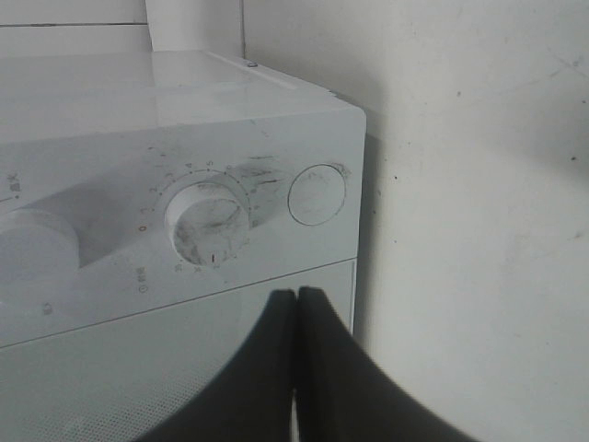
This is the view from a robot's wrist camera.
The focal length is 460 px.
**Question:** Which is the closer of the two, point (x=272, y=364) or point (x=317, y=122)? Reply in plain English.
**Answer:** It's point (x=272, y=364).

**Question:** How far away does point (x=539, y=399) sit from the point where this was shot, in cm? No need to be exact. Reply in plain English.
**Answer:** Close to 19 centimetres.

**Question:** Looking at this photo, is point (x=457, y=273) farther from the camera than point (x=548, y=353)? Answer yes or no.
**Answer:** yes

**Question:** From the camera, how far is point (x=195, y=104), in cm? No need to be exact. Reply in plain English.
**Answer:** Depth: 24 centimetres.

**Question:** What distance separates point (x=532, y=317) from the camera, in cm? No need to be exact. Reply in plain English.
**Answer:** Approximately 19 centimetres.

